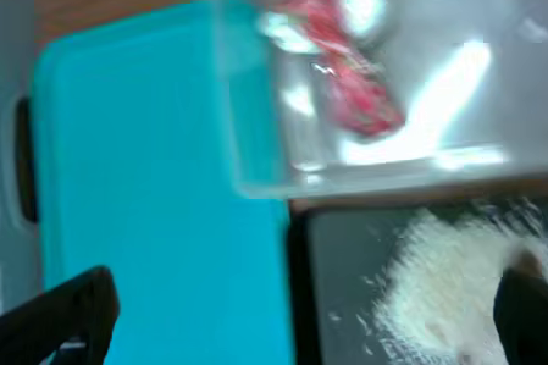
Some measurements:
Question: How far are the gripper fingertips from the red-and-silver wrapper at (x=344, y=84)? Report lengths in millimetres. A rough figure will do.
Answer: Around 218 mm.

